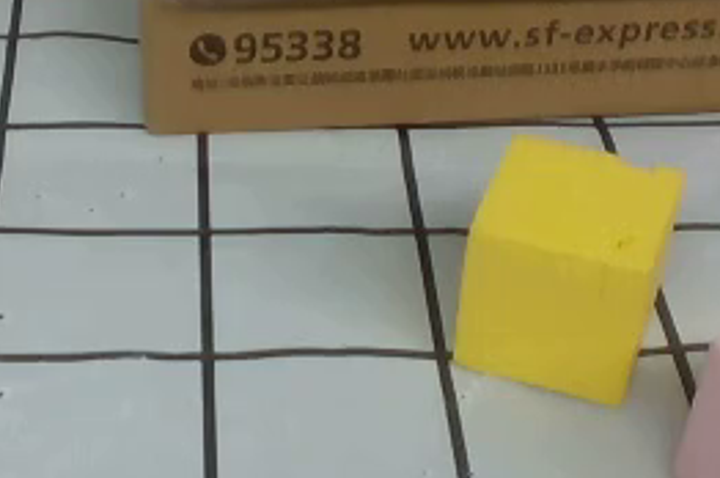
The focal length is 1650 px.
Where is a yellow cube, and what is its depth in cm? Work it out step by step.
Position in the image: (567, 240)
Edge pixels: (533, 382), (591, 151)
Size in the image = √((591 - 533)² + (382 - 151)²) = 238 px
Real size ≈ 4.9 cm
Distance from the camera = focal length × real size / size in the image = 1650 × 4.9 / 238 = 34.0 cm
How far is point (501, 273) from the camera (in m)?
0.326
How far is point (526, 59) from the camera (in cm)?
39.5
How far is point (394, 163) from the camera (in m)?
0.398
